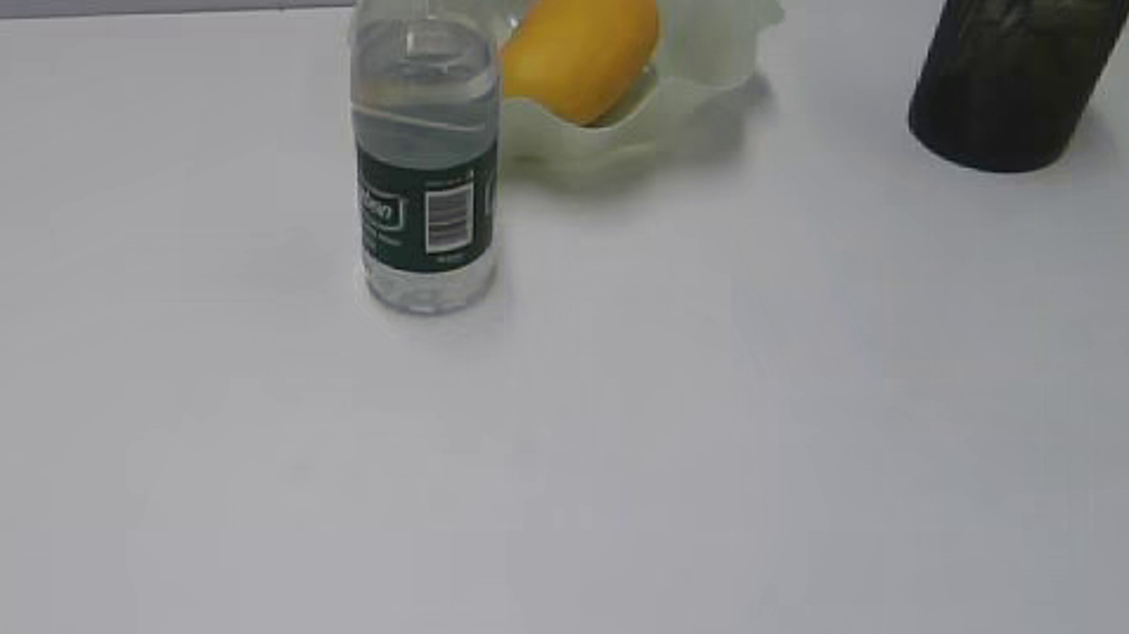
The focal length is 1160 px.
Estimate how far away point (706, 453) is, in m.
0.458
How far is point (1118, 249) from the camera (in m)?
0.536
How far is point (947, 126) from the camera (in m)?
0.577
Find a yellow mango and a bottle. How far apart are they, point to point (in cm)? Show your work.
Yellow mango: pixel (583, 43), depth ≈ 56.8 cm
Bottle: pixel (424, 79), depth ≈ 43.2 cm
Gap across the image ≈ 9.7 cm
Depth gap = 56.8 - 43.2 = 13.6 cm
Distance = sqrt(gap across the image^2 + depth gap^2) = sqrt(9.7^2 + 13.6^2) = 16.7 cm
